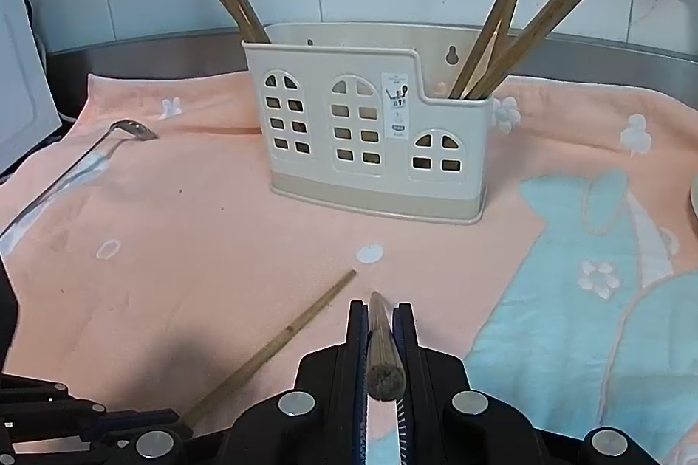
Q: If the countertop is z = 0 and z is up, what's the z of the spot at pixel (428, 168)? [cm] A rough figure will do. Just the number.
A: 5
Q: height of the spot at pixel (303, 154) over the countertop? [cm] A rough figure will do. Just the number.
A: 4
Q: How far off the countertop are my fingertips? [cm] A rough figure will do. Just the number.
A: 13
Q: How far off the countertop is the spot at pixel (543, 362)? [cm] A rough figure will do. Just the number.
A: 0
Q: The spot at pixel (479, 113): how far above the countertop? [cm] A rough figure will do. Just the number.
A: 10
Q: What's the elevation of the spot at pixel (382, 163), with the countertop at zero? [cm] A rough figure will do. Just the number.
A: 5
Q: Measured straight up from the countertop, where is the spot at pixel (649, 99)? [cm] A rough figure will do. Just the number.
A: 7
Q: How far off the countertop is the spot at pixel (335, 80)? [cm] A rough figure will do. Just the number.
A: 11
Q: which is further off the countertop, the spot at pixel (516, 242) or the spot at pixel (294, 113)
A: spot at pixel (294, 113)
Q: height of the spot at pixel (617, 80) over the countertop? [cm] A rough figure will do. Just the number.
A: 8
